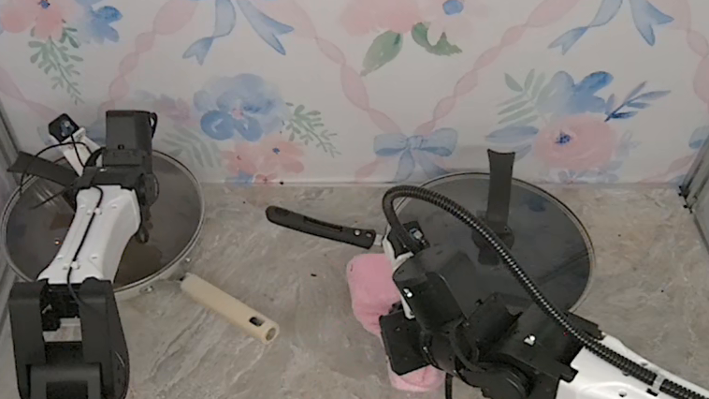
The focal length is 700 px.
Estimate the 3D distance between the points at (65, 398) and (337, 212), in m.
0.648
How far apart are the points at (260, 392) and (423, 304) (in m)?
0.447
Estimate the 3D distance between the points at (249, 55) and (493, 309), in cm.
64.6
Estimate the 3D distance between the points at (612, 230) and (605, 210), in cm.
4.6
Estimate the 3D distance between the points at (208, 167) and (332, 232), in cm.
31.2
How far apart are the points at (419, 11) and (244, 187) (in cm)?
43.3
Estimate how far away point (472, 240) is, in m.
1.029
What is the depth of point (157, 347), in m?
1.031
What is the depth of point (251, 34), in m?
1.044
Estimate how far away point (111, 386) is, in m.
0.655
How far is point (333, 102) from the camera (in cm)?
114.4
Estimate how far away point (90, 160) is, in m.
0.876
